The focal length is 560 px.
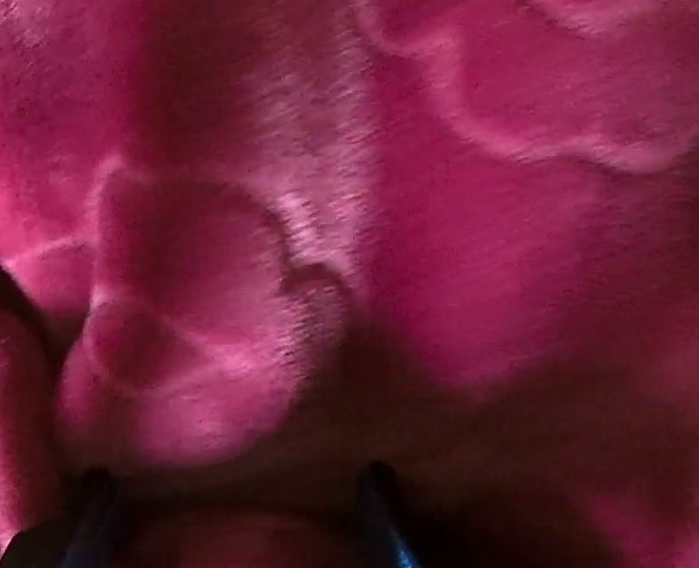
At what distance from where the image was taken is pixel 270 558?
96mm

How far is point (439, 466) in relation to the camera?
0.106 meters

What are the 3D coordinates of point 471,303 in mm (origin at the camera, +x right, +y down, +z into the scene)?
(22, 3, 100)

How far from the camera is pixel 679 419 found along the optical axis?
0.298 ft

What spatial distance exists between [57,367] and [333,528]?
70 mm

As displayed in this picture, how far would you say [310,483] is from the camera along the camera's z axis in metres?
0.110

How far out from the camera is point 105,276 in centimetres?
9.7

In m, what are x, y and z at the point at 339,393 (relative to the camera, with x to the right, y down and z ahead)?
(-0.002, 0.021, 0.107)

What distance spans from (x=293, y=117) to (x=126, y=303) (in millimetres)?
45

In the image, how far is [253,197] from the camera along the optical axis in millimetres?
96

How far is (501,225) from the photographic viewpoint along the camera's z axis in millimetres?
96

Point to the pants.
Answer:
(421, 145)

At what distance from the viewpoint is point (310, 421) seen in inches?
4.22

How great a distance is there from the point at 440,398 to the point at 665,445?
0.153 ft

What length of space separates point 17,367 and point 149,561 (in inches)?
1.99
